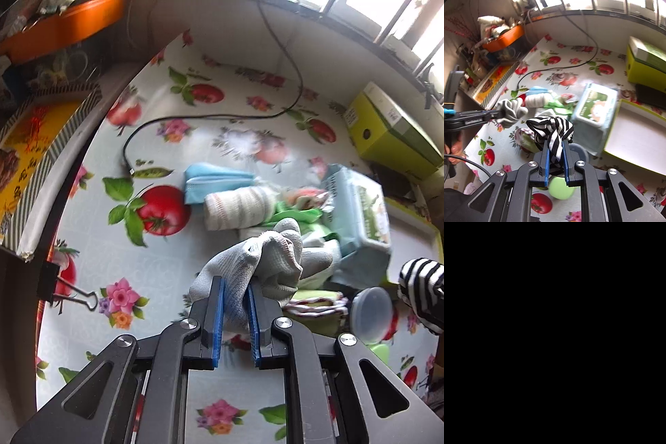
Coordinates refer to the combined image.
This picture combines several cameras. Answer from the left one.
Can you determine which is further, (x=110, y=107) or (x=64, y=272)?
(x=110, y=107)

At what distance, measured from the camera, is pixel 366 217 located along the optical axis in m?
0.219

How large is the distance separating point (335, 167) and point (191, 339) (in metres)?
0.294

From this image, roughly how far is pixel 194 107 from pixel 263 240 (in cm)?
30.6

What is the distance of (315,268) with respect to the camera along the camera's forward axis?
0.546 feet

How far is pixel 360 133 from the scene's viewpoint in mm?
363

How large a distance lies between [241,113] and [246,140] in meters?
0.069

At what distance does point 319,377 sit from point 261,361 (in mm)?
23

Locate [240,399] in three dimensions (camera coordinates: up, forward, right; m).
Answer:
(-0.203, 0.177, 0.018)

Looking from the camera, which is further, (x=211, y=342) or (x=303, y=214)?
(x=303, y=214)

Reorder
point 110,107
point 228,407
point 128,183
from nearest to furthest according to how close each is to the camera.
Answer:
1. point 228,407
2. point 128,183
3. point 110,107

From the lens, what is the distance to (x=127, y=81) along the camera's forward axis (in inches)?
13.98

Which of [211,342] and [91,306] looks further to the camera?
[91,306]

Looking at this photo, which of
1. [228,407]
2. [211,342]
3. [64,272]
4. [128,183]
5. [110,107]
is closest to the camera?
[211,342]

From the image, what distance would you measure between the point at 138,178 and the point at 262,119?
0.775ft

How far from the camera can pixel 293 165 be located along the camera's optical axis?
0.313m

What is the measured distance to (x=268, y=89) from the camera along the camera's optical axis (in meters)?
0.396

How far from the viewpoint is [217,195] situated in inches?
8.73

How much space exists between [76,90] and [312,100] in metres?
0.536

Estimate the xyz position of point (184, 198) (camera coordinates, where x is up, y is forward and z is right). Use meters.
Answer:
(0.030, 0.259, -0.047)

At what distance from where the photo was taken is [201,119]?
31.7 cm

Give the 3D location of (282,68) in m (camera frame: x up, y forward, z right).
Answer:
(0.368, 0.386, 0.137)

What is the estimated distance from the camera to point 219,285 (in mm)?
108
